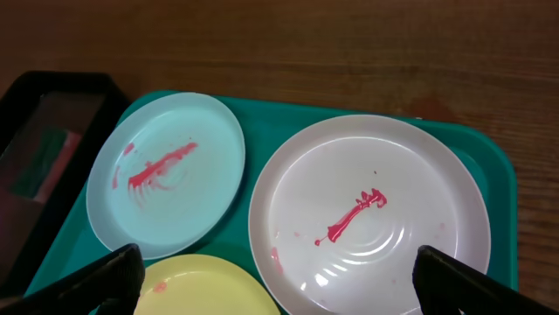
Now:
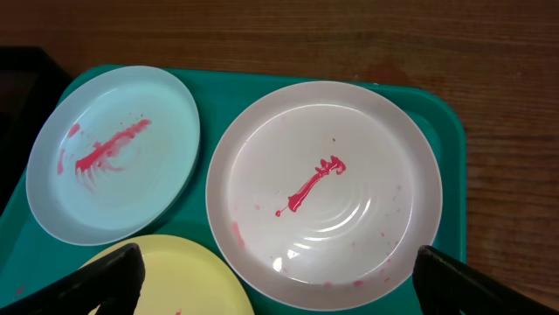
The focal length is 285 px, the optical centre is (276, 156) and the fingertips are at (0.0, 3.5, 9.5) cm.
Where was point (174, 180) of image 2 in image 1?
[218, 202]
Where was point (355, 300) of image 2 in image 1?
out of view
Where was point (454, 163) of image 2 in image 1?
[504, 205]
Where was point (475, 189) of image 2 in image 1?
[526, 233]
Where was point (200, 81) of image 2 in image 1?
[246, 109]
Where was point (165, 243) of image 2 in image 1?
[207, 263]
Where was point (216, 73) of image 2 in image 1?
[262, 103]
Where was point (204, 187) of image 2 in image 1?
[247, 212]
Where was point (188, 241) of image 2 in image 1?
[229, 263]
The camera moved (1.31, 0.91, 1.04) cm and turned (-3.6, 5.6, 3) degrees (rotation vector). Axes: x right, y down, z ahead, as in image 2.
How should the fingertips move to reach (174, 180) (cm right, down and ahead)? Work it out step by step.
Match in image 1: (218, 202)
Lens distortion: small
Without the rotation = (218, 202) rotated by (3.6, -5.6, -3) degrees = (191, 188)
Shift in x = 191 - 174 = 17 px
Pixels from centre = 191 - 276 = -85 px
Depth = (focal length × move right - pixels from centre × move ahead) / shift = (285 × 1.31 - (-85) × 1.04) / 17 = (373.35 - (-88.4)) / 17 = 461.75 / 17 = 27.2 cm
Right of the camera = (x - centre x) × depth / focal length = (174 - 276) × 27.2 / 285 = -9.7 cm
Down from the camera = (y - centre y) × depth / focal length = (180 - 156) × 27.2 / 285 = 2.3 cm
From the fingertips = (right, down, depth) - fingertips = (-9.7, 2.3, 27.2) - (0.0, 3.5, 9.5) = (-9.7, -1.2, 17.7) cm
Would the fingertips close on that exact spot? no
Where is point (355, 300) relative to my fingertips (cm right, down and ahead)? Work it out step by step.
Match in image 1: out of view, so can't triangulate
Depth by eye ≈ 19.8 cm
Right of the camera = (x - centre x) × depth / focal length = (355 - 276) × 19.8 / 285 = 5.5 cm
Down from the camera = (y - centre y) × depth / focal length = (300 - 156) × 19.8 / 285 = 10.0 cm
From the fingertips = (right, down, depth) - fingertips = (5.5, 10.0, 19.8) - (0.0, 3.5, 9.5) = (5.5, 6.5, 10.3) cm
Would the fingertips close on that exact spot? no
